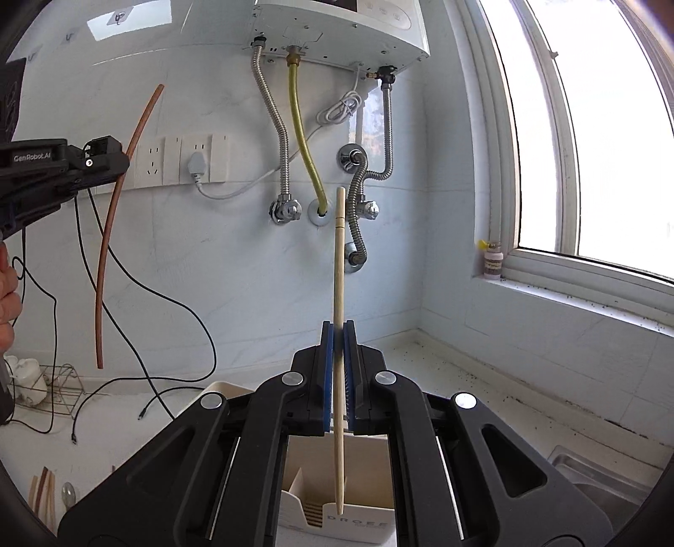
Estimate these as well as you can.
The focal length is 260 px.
[request] How far would I have to move to get from the point at (234, 341) to the cream utensil holder at (309, 475) in a straight line?
Options: 33.1 cm | 21.6 cm | 9.2 cm | 14.1 cm
[reply] 33.1 cm
[request] For this image, is the camera closer to the point at (172, 75) or not, when compared with the point at (155, 384)?
Options: No | Yes
[reply] Yes
[request] Who's farther from the camera here, the point at (256, 187) or the cream utensil holder at (309, 475)?
Options: the cream utensil holder at (309, 475) | the point at (256, 187)
[reply] the point at (256, 187)
[request] What's the range from the camera to the point at (285, 136)?
Options: 22.5 cm | 40.5 cm
[reply] 40.5 cm
[request] what is distance of the point at (516, 311) to the camera
Options: 23.2 cm | 72.2 cm | 127.5 cm | 40.9 cm
[reply] 40.9 cm
[request] Give me the range from the camera to the point at (359, 120).
Options: 49.0 cm | 24.4 cm
[reply] 49.0 cm
